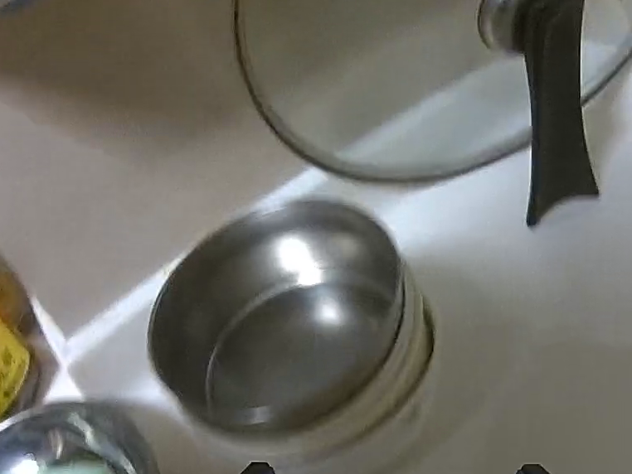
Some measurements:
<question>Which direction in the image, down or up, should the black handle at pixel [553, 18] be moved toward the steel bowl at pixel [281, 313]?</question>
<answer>down</answer>
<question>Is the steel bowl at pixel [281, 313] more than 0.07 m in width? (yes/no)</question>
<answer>yes</answer>
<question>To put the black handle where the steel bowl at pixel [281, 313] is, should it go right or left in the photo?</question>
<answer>left</answer>
